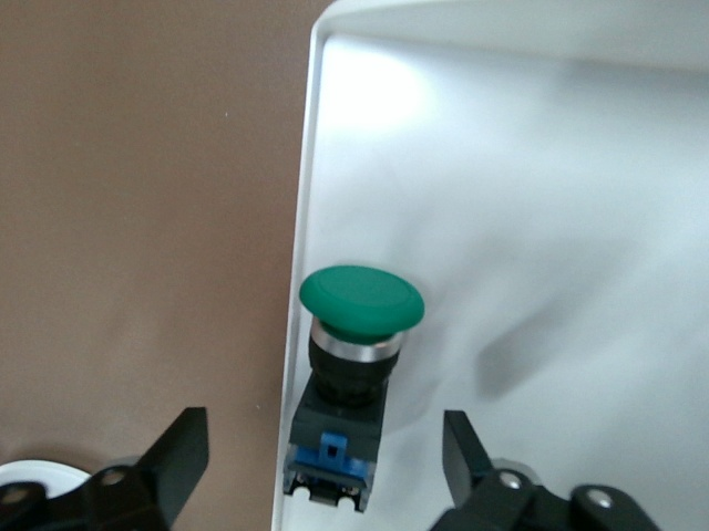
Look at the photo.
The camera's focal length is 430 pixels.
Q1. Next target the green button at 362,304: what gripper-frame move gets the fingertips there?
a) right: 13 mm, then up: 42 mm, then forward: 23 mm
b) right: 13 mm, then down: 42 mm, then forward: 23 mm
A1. a)

